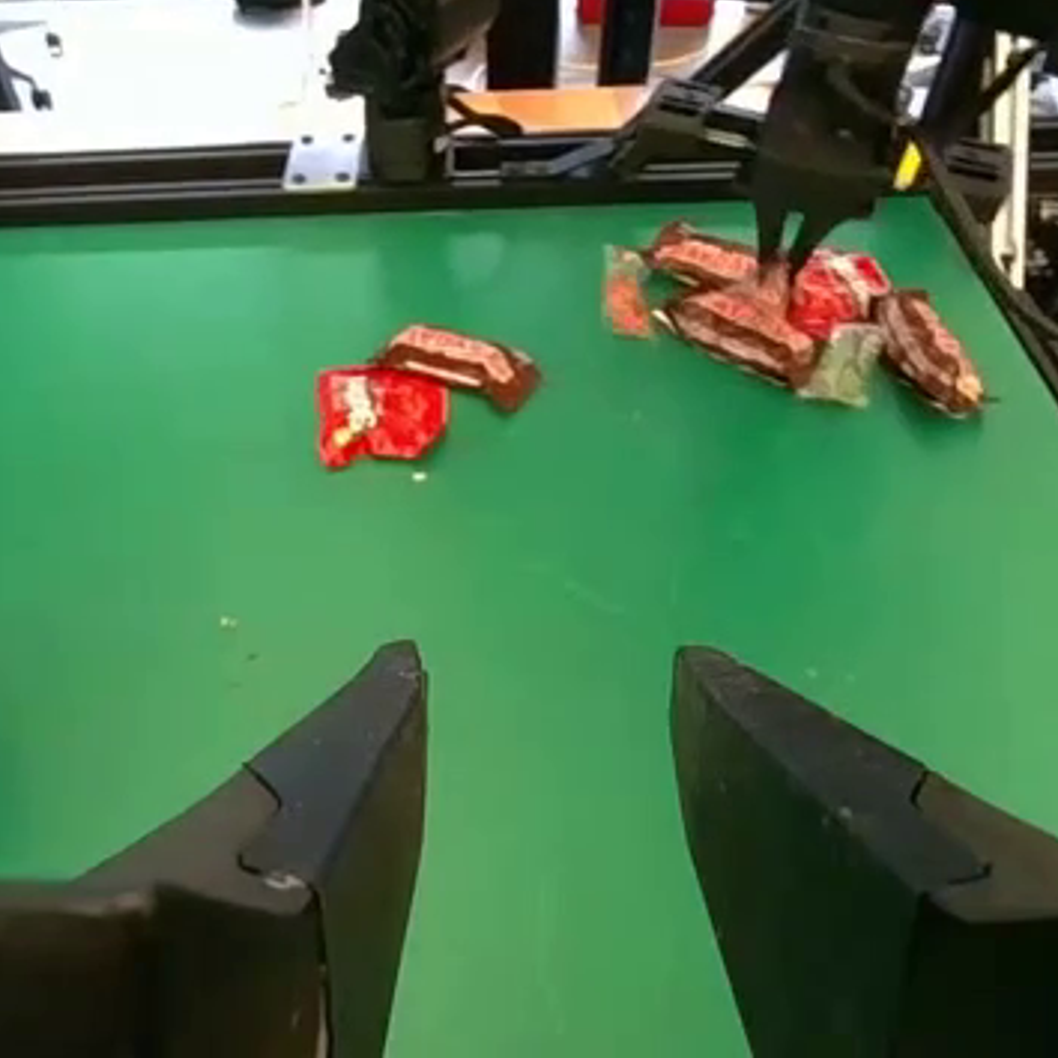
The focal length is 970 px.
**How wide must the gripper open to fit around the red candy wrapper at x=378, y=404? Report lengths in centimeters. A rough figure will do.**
approximately 7 cm

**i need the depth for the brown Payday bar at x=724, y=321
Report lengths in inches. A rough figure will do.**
approximately 22 in

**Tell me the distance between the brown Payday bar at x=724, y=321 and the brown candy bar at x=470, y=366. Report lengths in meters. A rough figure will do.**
approximately 0.15 m

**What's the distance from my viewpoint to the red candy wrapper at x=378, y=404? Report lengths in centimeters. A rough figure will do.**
approximately 52 cm

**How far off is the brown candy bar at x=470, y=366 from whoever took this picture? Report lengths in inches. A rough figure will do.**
approximately 21 in

